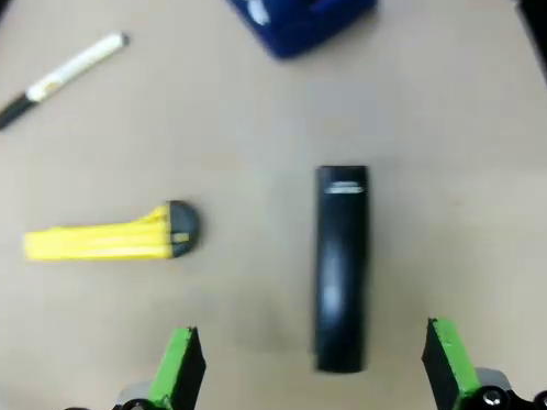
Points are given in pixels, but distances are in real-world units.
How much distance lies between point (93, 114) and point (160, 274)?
125 millimetres

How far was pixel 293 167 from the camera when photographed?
0.249 metres

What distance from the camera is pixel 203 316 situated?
0.844ft

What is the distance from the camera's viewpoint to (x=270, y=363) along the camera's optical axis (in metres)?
0.252

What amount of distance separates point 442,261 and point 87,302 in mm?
250

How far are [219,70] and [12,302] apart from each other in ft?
0.821

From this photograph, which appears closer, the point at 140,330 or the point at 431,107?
the point at 431,107

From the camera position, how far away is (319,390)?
0.812 ft

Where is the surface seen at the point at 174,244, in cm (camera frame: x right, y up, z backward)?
(-6.3, -2.5, -24.9)

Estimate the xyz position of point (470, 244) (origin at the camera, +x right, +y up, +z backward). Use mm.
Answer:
(126, -24, -234)

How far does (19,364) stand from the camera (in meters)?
0.281

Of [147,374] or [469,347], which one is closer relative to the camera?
[469,347]

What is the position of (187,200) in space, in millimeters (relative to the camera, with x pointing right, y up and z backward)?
(-56, 3, -258)

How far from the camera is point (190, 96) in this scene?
0.258 metres

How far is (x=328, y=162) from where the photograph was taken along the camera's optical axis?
246 millimetres

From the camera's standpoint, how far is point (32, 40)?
0.910ft

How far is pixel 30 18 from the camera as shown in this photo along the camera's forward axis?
0.278 m

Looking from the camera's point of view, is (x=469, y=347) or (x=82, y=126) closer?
(x=469, y=347)

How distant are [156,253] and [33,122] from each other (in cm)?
15.4

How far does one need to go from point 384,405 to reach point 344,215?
14.0 centimetres
